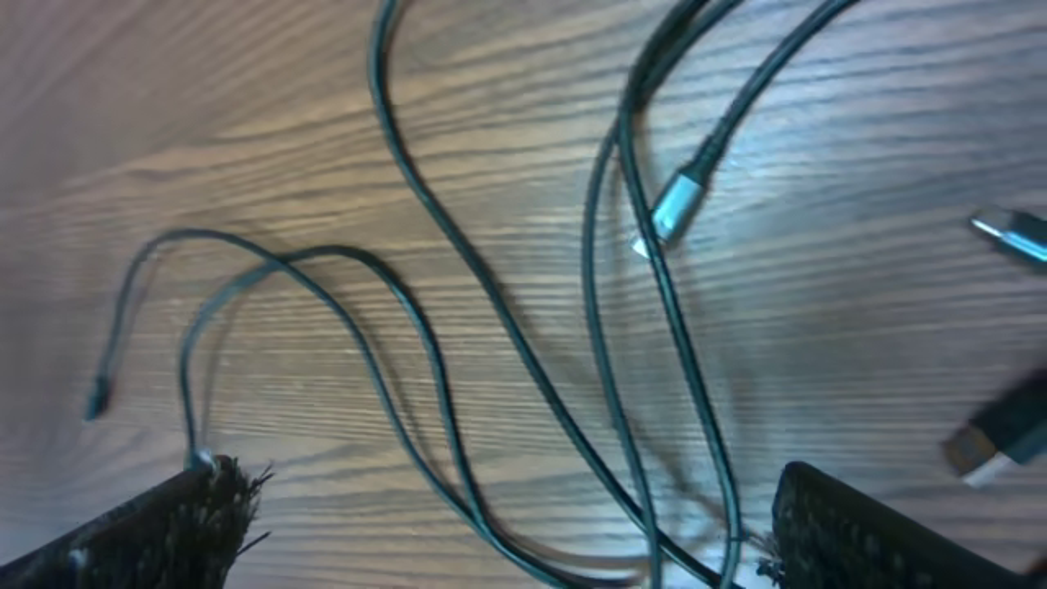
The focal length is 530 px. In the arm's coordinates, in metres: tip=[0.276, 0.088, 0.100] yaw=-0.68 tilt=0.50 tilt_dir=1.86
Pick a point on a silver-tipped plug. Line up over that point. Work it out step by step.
Silver-tipped plug: pixel (674, 206)
Spot straight below the gripper: (643, 346)
Error right in the picture ~ 0.010 m
Error up in the picture ~ 0.050 m
Picture right, in the arm's axes = (cos(yaw), sin(yaw)) = (cos(-0.68), sin(-0.68)) = (0.778, -0.629)
Picture up, in the arm's axes = (-sin(yaw), cos(yaw)) = (0.629, 0.778)
Move = error right * picture right + error up * picture up = 0.010 * (0.778, -0.629) + 0.050 * (0.629, 0.778) = (0.039, 0.033) m
Goal = tip + move = (0.276, 0.088) + (0.039, 0.033) = (0.315, 0.121) m
Length of the move = sqrt(0.039**2 + 0.033**2) = 0.051 m
Lined up already (within 0.02 m)? 0.051 >= 0.02, so no
